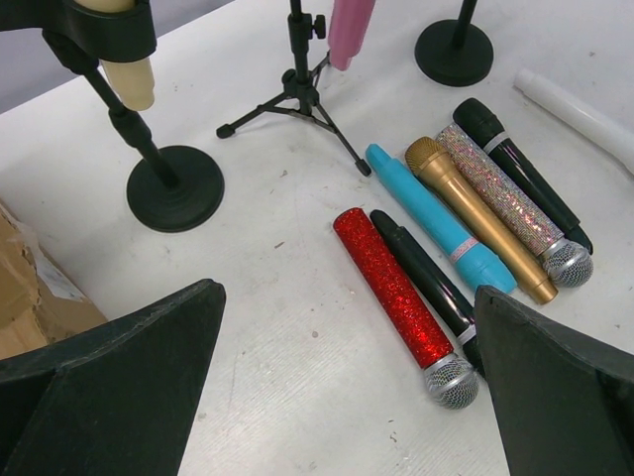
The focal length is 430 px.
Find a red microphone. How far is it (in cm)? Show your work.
Position in the image: (449, 372)
Endpoints: (349, 210), (467, 405)
Span in the image = sqrt((467 - 349)^2 + (405 - 210)^2) = 228 px
Actual span: about 23.2 cm
Distance = focal length * actual span / span in the image = 430 * 23.2 / 228 = 43.8 cm
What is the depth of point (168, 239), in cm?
48.8
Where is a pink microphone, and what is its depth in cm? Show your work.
Position in the image: (350, 30)
Endpoints: (330, 29), (363, 36)
Span in the image = sqrt((363 - 330)^2 + (36 - 29)^2) = 34 px
Actual span: about 2.9 cm
Distance = focal length * actual span / span in the image = 430 * 2.9 / 34 = 36.7 cm
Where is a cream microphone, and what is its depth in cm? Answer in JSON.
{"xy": [128, 74], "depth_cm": 29.7}
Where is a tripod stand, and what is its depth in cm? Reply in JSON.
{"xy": [300, 79], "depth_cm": 47.7}
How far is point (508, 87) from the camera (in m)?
0.59
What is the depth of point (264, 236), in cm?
49.5
